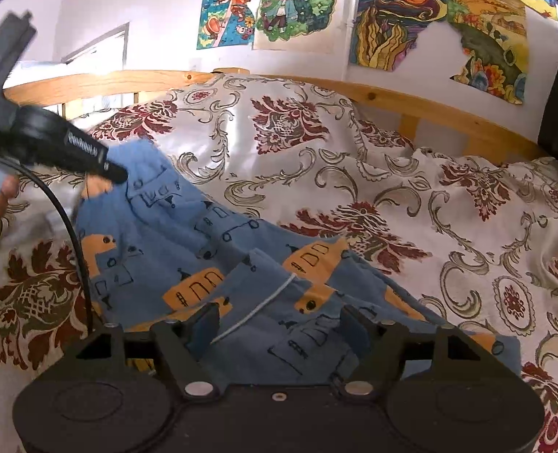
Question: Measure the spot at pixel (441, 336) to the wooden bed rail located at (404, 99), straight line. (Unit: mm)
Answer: 688 mm

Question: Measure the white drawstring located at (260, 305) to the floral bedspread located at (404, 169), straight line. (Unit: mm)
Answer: 352 mm

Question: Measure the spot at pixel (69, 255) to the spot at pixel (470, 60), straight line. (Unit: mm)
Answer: 925 mm

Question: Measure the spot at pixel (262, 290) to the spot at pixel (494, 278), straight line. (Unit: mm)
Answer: 256 mm

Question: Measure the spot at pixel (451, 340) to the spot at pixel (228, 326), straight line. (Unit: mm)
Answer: 131 mm

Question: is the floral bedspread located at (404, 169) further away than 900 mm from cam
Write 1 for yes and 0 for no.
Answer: 0

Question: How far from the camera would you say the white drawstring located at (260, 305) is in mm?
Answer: 176 mm

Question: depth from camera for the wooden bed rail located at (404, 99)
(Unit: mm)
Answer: 592 mm

